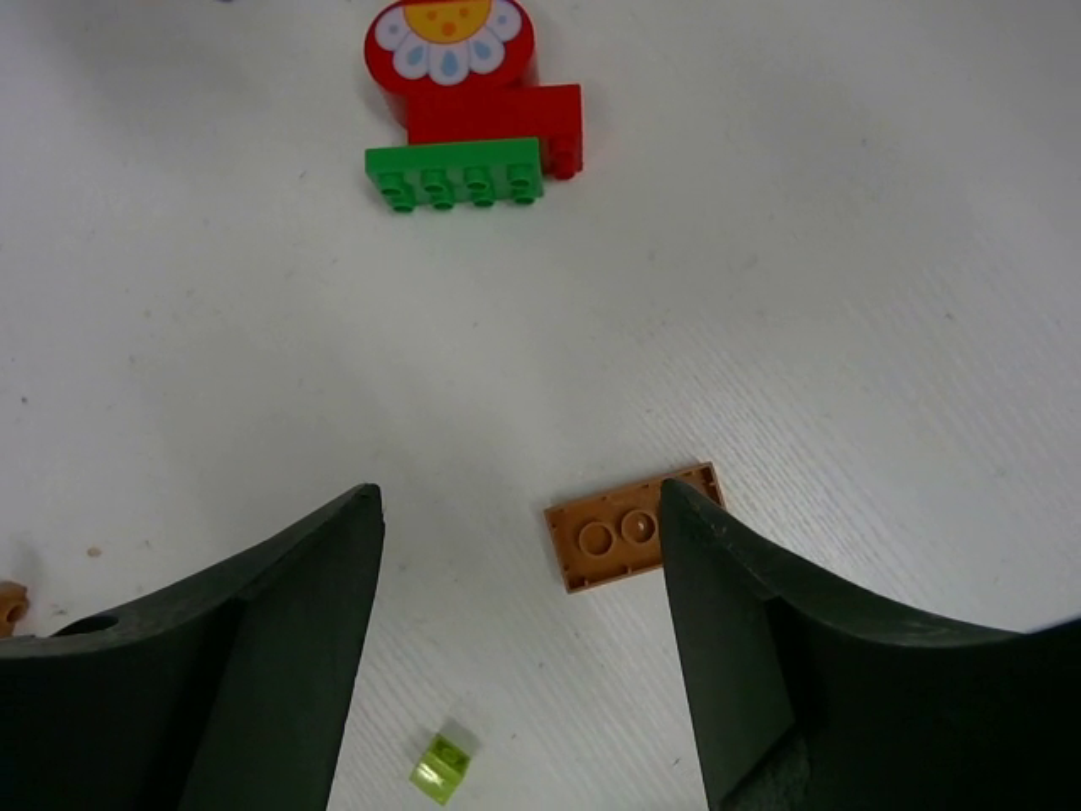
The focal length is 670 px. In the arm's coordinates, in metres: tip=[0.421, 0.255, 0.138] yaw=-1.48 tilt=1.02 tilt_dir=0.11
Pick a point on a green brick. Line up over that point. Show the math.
Green brick: at (478, 173)
Where the gripper would land: (541, 501)
Offset right in the image ≈ -0.019 m
Offset up in the image ≈ 0.118 m
Image right, in the arm's axes = (cos(yaw), sin(yaw)) = (cos(-1.48), sin(-1.48)) = (0.091, -0.996)
Image up, in the arm's axes = (-sin(yaw), cos(yaw)) = (0.996, 0.091)
Move = offset right × image right + offset up × image up = -0.019 × (0.091, -0.996) + 0.118 × (0.996, 0.091) = (0.116, 0.030) m
Goal = tip + move = (0.421, 0.255) + (0.116, 0.030) = (0.537, 0.285) m
Distance to move = √(0.116² + 0.030²) = 0.120 m
Already lined up (within 0.02 m)? 0.120 ≥ 0.02, so no
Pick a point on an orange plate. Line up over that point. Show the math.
Orange plate: at (605, 539)
Where the gripper would land: (541, 501)
Offset right in the image ≈ 0.024 m
Offset up in the image ≈ -0.014 m
Image right, in the arm's axes = (cos(yaw), sin(yaw)) = (cos(-1.48), sin(-1.48)) = (0.091, -0.996)
Image up, in the arm's axes = (-sin(yaw), cos(yaw)) = (0.996, 0.091)
Move = offset right × image right + offset up × image up = 0.024 × (0.091, -0.996) + (-0.014) × (0.996, 0.091) = (-0.012, -0.025) m
Goal = tip + move = (0.421, 0.255) + (-0.012, -0.025) = (0.409, 0.230) m
Distance to move = √((-0.012)² + (-0.025)²) = 0.028 m
Already lined up (within 0.02 m)? 0.028 ≥ 0.02, so no
